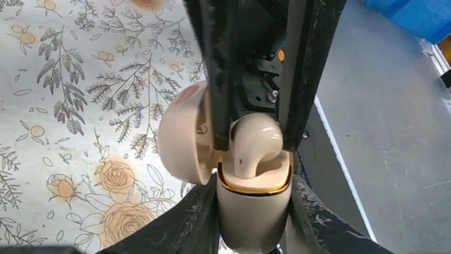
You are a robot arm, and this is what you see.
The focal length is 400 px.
To fit around the earbud seen at [257, 134], the fingers should spread 1.5 cm.
In camera coordinates, the earbud seen at [257, 134] has a depth of 11.2 cm.
